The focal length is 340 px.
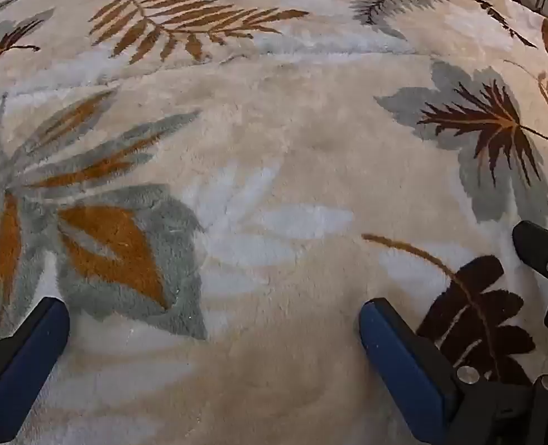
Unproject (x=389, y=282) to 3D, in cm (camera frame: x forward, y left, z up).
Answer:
(11.9, -4.2, -2.2)

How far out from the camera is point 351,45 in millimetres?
206

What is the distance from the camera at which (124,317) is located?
10.0 centimetres

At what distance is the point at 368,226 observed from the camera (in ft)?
0.432

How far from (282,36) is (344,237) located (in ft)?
0.480

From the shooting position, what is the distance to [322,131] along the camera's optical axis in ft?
0.514

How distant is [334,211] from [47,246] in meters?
0.111

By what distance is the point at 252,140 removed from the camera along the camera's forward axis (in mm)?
149

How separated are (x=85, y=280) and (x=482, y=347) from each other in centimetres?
14.8

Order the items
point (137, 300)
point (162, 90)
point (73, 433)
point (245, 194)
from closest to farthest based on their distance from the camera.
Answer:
point (73, 433)
point (137, 300)
point (245, 194)
point (162, 90)

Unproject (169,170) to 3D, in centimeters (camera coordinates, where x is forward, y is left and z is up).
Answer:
(13.5, 4.2, 2.1)

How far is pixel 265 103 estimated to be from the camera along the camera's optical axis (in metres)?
0.163

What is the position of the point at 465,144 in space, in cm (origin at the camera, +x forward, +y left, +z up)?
(16.9, -11.0, 4.1)

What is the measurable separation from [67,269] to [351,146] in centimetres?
13.0

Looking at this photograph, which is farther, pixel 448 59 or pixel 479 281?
pixel 448 59

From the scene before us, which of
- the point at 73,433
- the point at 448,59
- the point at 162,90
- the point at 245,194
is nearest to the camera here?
the point at 73,433

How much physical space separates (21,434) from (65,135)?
0.433 feet

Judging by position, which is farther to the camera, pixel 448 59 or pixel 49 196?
pixel 448 59

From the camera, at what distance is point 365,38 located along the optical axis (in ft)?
0.708

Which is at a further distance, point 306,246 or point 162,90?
point 162,90

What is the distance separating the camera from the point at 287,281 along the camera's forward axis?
11.5cm

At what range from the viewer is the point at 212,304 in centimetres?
10.7

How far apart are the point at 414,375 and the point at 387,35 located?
0.770 ft
